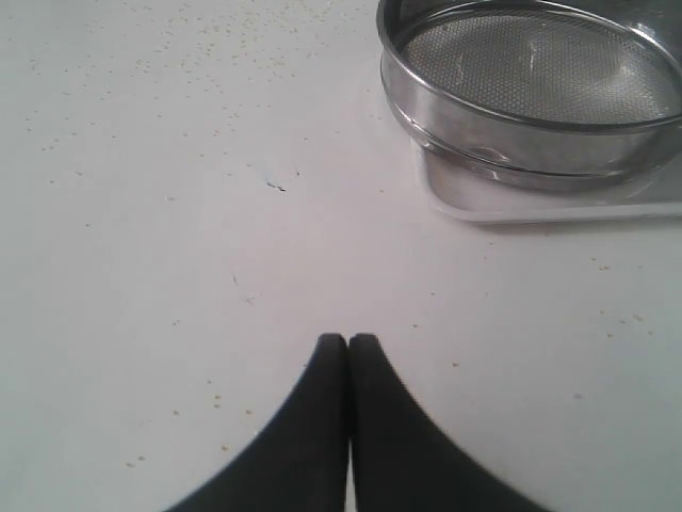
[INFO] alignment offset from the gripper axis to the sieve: right by 0.138 m; up by 0.035 m
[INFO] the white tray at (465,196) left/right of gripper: right
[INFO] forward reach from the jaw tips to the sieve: 0.246 m
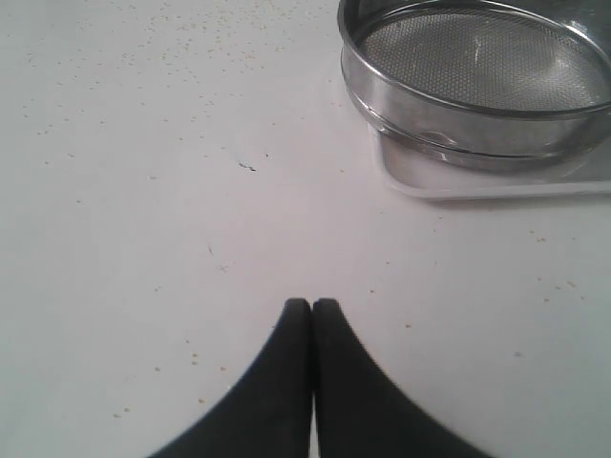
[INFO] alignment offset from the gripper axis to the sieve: right by 0.131 m; up by 0.035 m
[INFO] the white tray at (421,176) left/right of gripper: right
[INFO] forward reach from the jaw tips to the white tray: 0.192 m
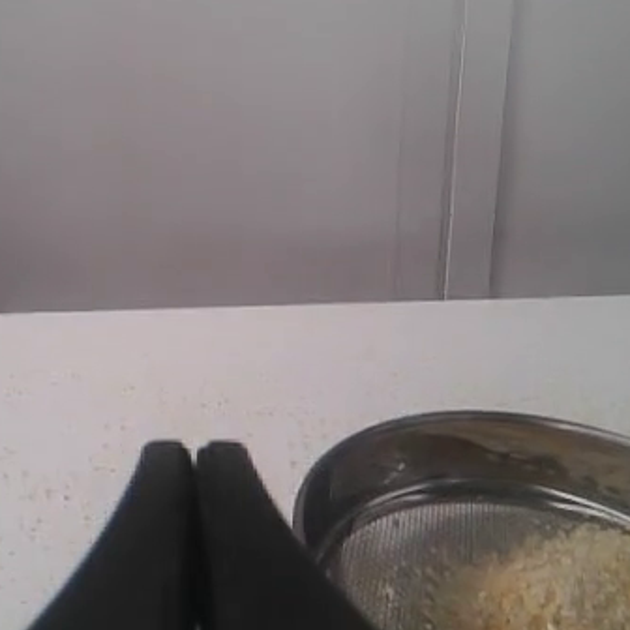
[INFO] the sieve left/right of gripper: right
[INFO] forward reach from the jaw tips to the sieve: 0.298 m
